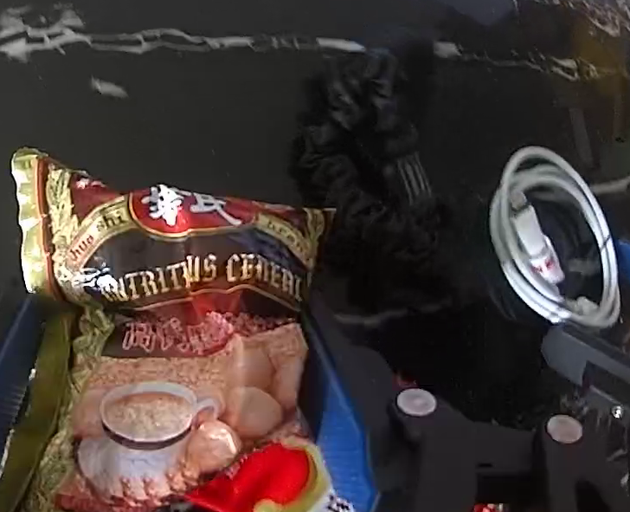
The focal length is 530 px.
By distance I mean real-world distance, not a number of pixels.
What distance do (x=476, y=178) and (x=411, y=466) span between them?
154mm

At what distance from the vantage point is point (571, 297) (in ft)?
0.73

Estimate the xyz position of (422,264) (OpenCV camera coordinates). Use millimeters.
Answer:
(40, 4, 194)

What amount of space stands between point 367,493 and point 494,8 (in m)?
0.23

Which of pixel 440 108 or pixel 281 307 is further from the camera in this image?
pixel 440 108

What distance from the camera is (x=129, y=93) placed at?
15.9cm

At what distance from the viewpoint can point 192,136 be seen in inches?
6.53

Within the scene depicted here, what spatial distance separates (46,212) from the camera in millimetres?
97

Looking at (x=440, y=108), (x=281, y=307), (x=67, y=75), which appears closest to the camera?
(x=281, y=307)

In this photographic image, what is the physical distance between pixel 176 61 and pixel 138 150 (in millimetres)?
34

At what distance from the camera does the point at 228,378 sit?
0.312ft

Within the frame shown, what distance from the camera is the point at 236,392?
9.4 cm

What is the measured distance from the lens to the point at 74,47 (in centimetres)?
15.3

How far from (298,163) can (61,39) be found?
91 millimetres

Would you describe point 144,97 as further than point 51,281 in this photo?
Yes

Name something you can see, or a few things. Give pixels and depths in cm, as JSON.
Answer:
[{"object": "brown-and-gold foil cereal sachet", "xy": [171, 331], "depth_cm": 9.7}]

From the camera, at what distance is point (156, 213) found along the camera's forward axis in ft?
0.32

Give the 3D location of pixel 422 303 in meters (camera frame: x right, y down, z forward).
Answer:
(0.040, 0.018, 0.192)
